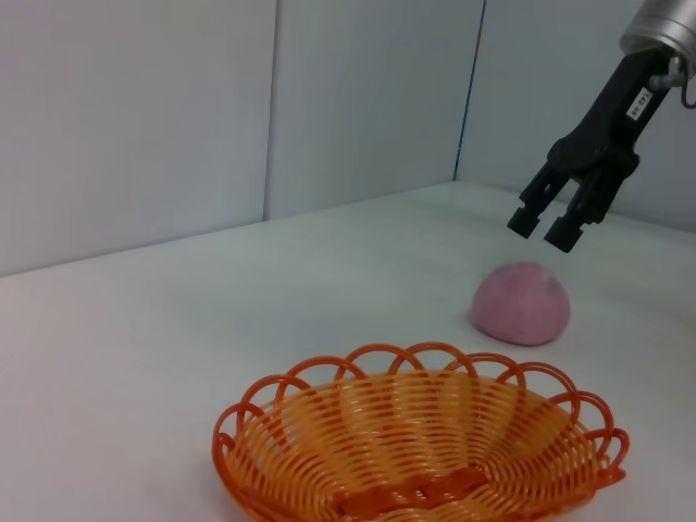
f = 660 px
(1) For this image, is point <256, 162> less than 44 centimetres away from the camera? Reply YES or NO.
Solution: NO.
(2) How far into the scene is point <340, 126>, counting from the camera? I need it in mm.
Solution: 696 millimetres.
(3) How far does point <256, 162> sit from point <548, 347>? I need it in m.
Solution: 0.315 metres.
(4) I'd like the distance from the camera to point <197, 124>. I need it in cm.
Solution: 55.0 centimetres.
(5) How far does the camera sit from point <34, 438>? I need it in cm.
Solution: 29.7 centimetres.
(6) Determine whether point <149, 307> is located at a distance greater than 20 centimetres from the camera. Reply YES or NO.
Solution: YES.
